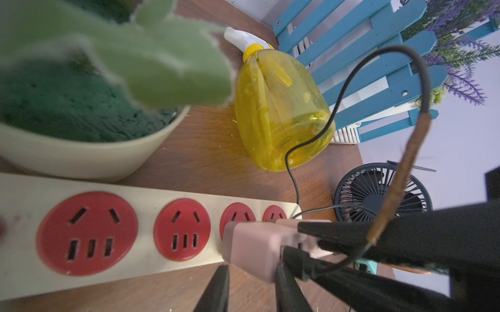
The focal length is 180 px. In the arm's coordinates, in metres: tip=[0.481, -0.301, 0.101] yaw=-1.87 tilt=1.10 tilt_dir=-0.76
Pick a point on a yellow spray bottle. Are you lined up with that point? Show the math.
Yellow spray bottle: at (279, 107)
Spot straight below the gripper: (201, 262)
Gap right in the picture ≈ 0.037 m
Gap up in the picture ≈ 0.124 m
Picture right, in the arm's axes = (cos(yaw), sin(yaw)) = (cos(-1.87), sin(-1.87)) = (-0.295, -0.956)
Picture up, in the arm's axes = (-sin(yaw), cos(yaw)) = (0.956, -0.295)
Move = gap right · picture right + gap up · picture up = 0.037 · (-0.295, -0.956) + 0.124 · (0.956, -0.295) = (0.108, -0.072) m
Goal = tip + move = (0.481, -0.301) + (0.108, -0.072) = (0.589, -0.373) m
Distance to move = √(0.108² + (-0.072)²) = 0.130 m
Lined up (within 0.02 m)? 0.130 ≥ 0.02, so no
